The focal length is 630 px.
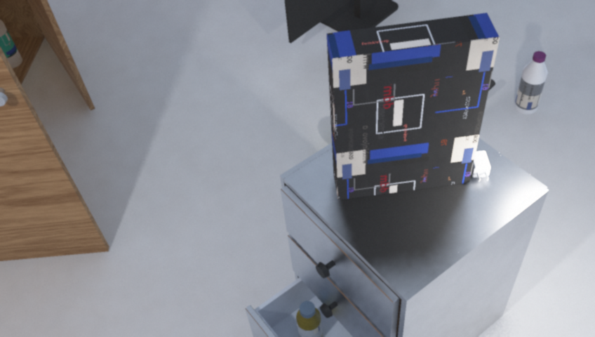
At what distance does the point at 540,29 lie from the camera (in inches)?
74.50

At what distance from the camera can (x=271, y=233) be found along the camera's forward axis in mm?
1489

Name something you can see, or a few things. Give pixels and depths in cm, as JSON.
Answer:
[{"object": "box", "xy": [408, 103], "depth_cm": 86.5}, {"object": "charger", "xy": [480, 166], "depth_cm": 100.4}]

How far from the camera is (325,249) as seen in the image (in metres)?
1.022

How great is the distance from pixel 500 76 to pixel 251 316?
3.340 ft

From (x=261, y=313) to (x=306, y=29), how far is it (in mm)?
910

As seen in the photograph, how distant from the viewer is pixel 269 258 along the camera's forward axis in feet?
4.740

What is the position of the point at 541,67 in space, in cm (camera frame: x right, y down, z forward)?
(60.3, -24.9, 156.9)

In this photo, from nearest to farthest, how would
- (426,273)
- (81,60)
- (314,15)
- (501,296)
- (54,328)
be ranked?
(426,273)
(501,296)
(54,328)
(314,15)
(81,60)

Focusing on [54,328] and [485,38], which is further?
[54,328]

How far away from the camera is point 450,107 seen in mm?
880

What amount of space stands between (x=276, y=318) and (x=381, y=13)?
1085 mm

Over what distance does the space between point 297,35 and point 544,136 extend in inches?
28.67

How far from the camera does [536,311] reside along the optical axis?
4.309 ft

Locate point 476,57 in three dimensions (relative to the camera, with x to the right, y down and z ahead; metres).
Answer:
(0.229, -0.143, 0.815)

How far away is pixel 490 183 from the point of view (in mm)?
1011

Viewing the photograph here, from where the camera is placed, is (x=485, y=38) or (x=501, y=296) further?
(x=501, y=296)

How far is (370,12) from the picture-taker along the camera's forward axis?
198.8cm
